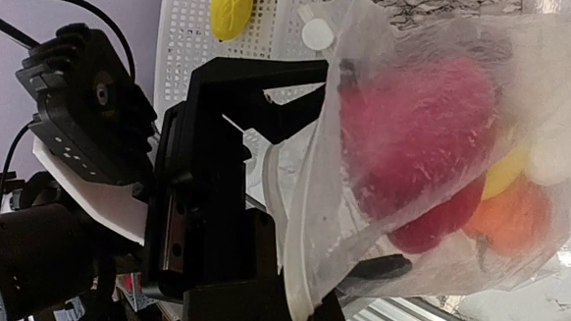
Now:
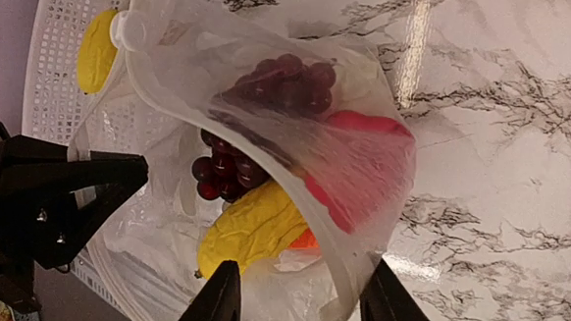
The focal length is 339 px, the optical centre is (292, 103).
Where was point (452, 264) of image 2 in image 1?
out of view
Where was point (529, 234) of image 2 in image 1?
out of view
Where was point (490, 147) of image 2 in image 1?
out of view
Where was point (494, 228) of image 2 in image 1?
out of view
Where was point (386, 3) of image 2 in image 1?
out of view
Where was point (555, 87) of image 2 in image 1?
out of view
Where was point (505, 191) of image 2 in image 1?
out of view
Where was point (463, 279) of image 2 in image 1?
out of view
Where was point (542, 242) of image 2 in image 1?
out of view
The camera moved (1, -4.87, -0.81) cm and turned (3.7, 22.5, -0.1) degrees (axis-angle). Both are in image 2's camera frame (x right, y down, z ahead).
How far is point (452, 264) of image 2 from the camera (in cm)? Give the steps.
Match in image 1: out of view, so can't triangulate
Estimated depth ≈ 28.6 cm
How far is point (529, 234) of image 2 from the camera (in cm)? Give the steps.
Match in image 1: out of view, so can't triangulate
Estimated depth ≈ 25.9 cm
